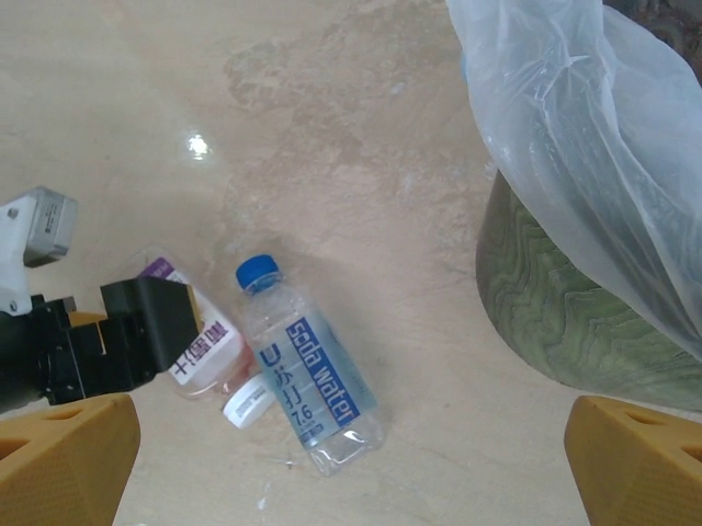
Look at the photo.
Could a parallel gripper set to 40 millimeters close around the blue-capped bottle?
[A] Yes
[B] No
B
At what distance from the camera does the blue-capped bottle appear?
[A] 280 millimeters
[B] 141 millimeters
[C] 554 millimeters
A
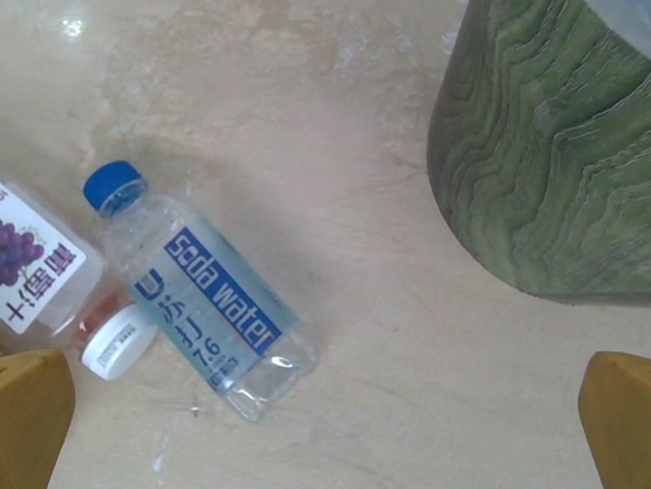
At what distance from the camera does the blue-capped bottle appear?
[A] 131 millimeters
[B] 252 millimeters
[C] 925 millimeters
[D] 483 millimeters
B
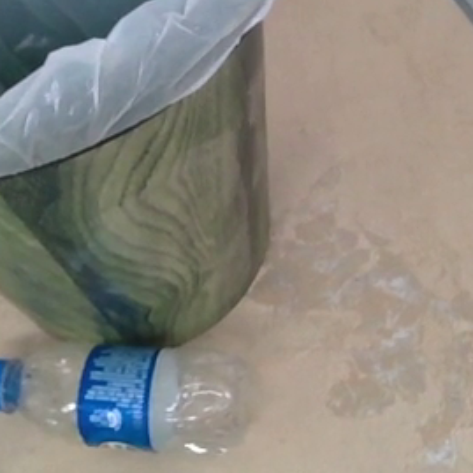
At what distance from the camera does the blue label at (x=115, y=392) appear?
[A] 213 millimeters
[B] 371 millimeters
B
